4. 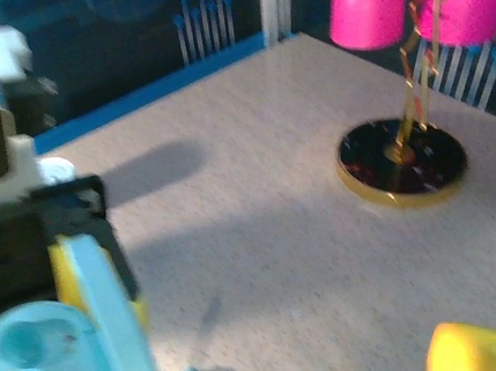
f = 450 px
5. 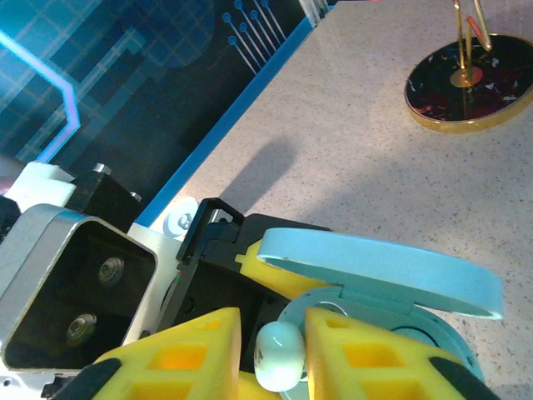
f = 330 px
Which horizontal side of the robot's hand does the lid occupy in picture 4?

left

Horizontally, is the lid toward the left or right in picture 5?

right

